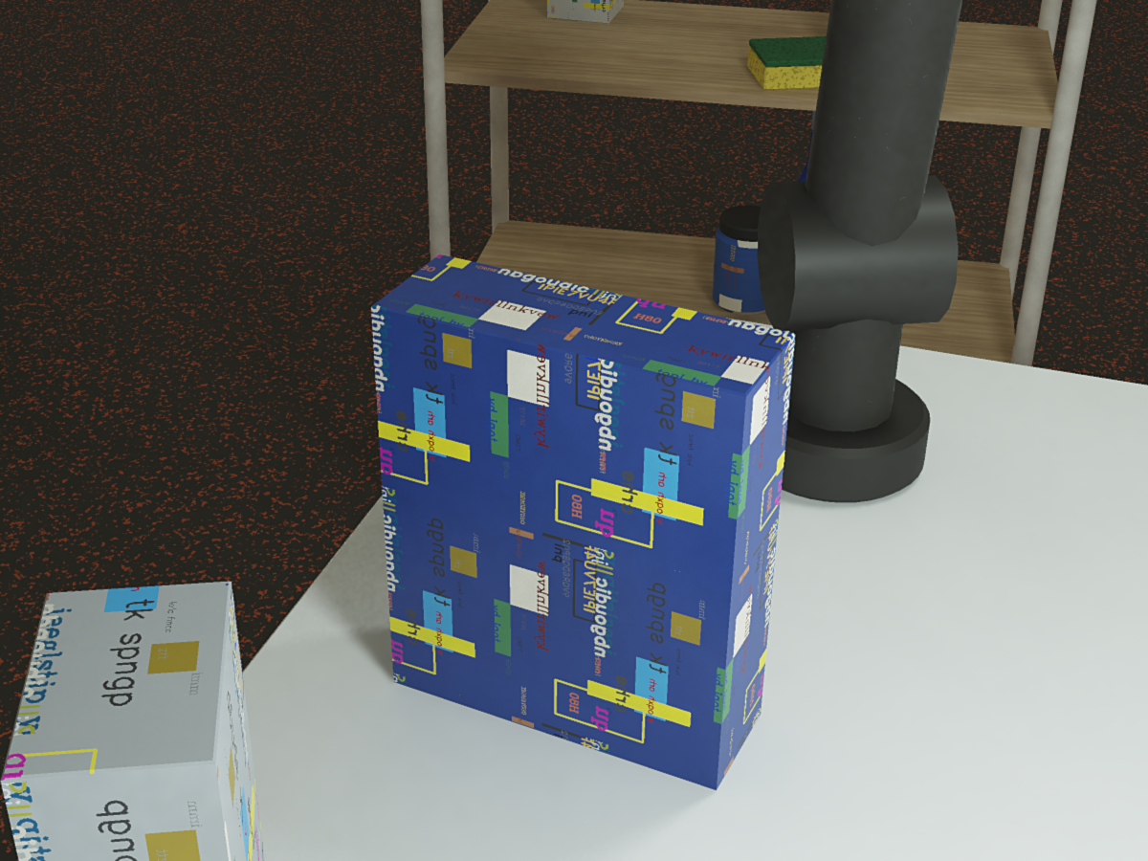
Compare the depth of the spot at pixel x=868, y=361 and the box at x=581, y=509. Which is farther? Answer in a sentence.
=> In terms of distance to the camera, between the spot at pixel x=868, y=361 and the box at x=581, y=509 the larger belongs to the spot at pixel x=868, y=361.
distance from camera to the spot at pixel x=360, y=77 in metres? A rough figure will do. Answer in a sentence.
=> From the viewpoint of this photo, the spot at pixel x=360, y=77 is 3.3 m away.
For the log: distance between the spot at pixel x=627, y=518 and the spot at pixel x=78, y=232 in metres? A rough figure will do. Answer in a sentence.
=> The segment joining the spot at pixel x=627, y=518 and the spot at pixel x=78, y=232 has a length of 2.2 m.
